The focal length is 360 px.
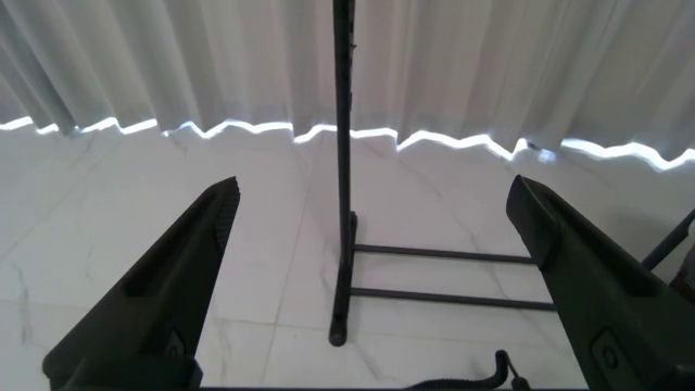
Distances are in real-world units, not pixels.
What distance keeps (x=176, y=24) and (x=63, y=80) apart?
0.54 metres

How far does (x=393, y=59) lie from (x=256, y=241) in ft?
2.54

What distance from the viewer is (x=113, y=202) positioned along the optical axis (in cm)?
113.5

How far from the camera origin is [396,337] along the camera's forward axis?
82.8 centimetres

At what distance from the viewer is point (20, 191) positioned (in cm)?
115.7

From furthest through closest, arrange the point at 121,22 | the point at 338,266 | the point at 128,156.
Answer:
the point at 128,156
the point at 121,22
the point at 338,266

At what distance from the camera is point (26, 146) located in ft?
4.39

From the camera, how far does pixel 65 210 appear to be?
110.1 centimetres

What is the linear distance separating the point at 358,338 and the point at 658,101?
133.1cm

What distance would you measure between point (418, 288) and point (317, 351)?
1.014 ft

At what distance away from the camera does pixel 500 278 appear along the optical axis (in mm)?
952

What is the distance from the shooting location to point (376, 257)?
99.4cm

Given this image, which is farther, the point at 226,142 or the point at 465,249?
the point at 226,142

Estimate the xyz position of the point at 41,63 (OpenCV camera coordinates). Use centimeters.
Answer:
(-112.1, -48.4, 123.7)

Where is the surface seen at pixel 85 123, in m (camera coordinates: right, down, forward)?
(-1.104, -0.306, 1.421)

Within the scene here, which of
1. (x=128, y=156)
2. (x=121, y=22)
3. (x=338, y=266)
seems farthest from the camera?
(x=128, y=156)

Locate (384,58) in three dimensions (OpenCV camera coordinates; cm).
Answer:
(12.2, -48.9, 122.7)

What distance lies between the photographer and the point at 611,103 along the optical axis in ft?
4.11

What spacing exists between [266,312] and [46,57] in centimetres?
124.6

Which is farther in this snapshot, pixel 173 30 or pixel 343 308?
pixel 173 30

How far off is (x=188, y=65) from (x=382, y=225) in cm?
90.9

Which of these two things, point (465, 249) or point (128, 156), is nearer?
point (465, 249)

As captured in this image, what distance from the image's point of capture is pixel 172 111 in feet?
4.59
